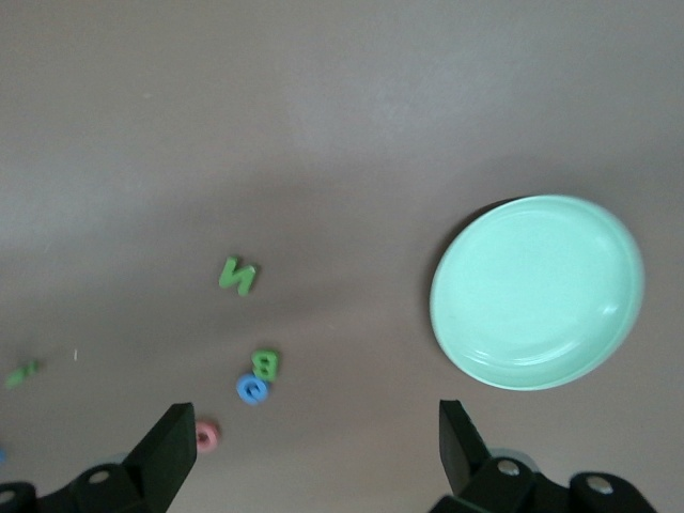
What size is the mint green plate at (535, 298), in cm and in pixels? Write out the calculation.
True size ≈ 20.3 cm
Opposite edges: (431, 292), (642, 292)
Apparent size = 642 - 431 = 211 px
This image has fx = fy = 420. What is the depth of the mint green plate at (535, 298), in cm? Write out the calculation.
Distance from the camera = focal length * true size / apparent size = 420 * 20.3 / 211 = 40.4 cm
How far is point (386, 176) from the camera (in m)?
0.386
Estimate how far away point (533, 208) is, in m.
0.388
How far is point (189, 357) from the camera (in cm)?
43.7
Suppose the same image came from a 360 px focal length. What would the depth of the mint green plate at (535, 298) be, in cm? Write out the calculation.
Distance from the camera = focal length * true size / apparent size = 360 * 20.3 / 211 = 34.6 cm
